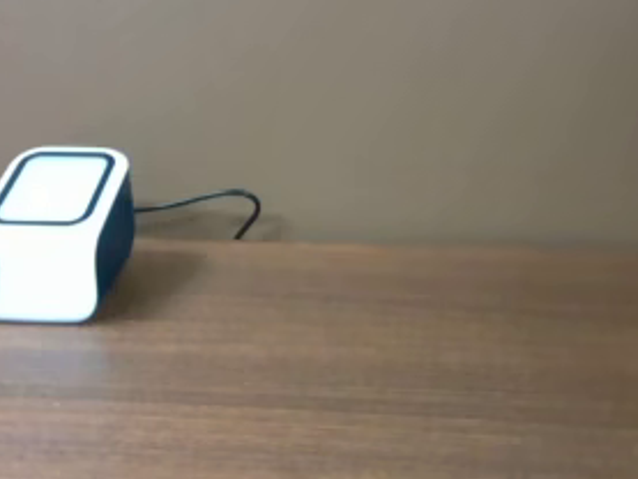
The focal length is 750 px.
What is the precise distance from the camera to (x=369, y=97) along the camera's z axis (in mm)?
597

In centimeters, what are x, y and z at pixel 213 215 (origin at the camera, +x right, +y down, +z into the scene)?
(-8.8, -2.0, 65.0)

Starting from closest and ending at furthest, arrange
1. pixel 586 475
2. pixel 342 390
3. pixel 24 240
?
pixel 586 475, pixel 342 390, pixel 24 240

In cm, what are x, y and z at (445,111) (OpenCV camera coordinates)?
(10.2, -10.2, 59.4)

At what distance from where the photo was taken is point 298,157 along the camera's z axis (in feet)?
2.043

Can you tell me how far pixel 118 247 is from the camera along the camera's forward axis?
55.2 cm

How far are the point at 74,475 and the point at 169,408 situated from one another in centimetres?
6.4

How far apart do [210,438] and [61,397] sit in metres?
0.101

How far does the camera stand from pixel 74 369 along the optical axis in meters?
0.467

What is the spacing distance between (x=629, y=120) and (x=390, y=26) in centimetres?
20.5

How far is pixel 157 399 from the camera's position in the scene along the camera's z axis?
0.436m

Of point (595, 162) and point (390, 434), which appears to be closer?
point (390, 434)

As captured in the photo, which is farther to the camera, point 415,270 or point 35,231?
point 415,270

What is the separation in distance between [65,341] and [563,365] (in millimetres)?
319

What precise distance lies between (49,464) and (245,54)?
341 millimetres

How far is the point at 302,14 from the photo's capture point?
57.8cm

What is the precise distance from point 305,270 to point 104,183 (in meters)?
0.159

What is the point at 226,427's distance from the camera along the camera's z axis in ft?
1.346

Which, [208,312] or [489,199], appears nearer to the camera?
[208,312]

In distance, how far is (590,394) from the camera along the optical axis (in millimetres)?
426

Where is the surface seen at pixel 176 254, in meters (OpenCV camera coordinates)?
(-0.113, 0.013, 0.617)

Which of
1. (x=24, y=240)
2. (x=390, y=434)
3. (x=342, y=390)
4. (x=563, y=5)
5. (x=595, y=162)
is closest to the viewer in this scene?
(x=390, y=434)

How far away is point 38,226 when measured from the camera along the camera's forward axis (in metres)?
0.512
